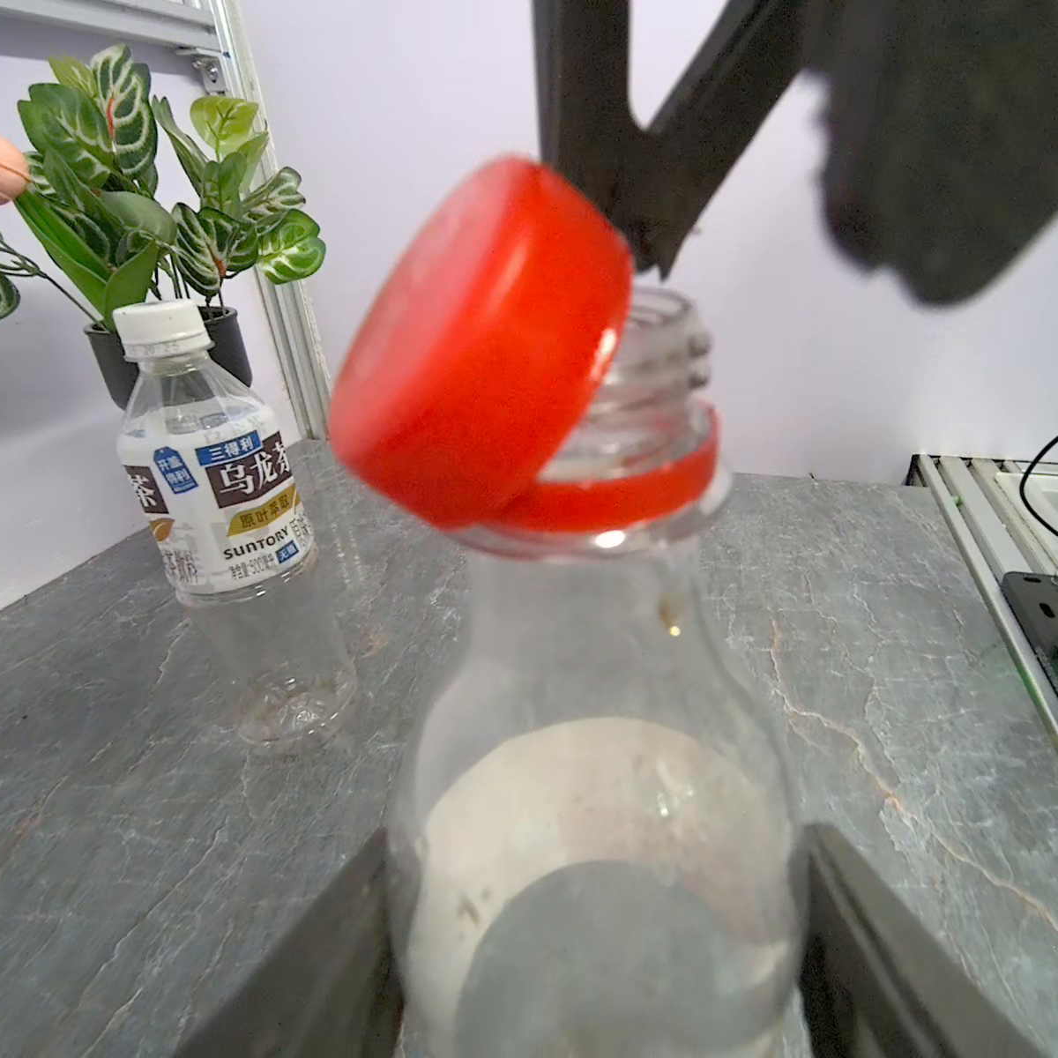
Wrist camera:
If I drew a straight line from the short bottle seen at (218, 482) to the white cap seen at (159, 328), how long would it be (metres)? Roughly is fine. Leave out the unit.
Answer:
0.06
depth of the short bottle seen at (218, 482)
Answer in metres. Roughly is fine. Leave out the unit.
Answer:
0.25
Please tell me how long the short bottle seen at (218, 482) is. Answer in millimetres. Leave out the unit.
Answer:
217
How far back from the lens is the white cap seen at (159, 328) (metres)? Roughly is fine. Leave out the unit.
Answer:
0.23
